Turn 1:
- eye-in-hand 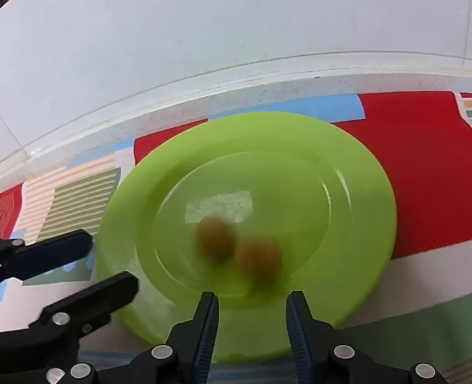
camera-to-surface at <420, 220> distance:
16.3 centimeters
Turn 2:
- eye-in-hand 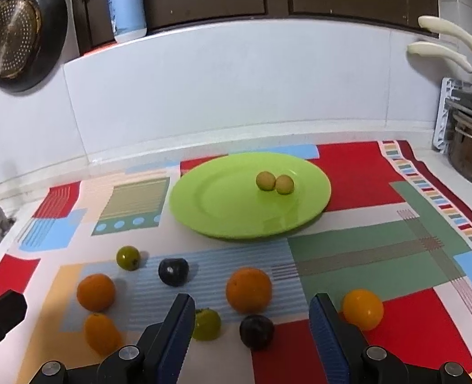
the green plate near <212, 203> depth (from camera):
37.3 centimeters
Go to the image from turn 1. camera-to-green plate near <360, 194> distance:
17.1 centimeters
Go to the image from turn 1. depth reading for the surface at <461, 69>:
22.4 centimeters
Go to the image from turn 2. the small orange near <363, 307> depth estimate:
18.4 centimeters
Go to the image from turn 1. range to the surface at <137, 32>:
22.5 centimeters
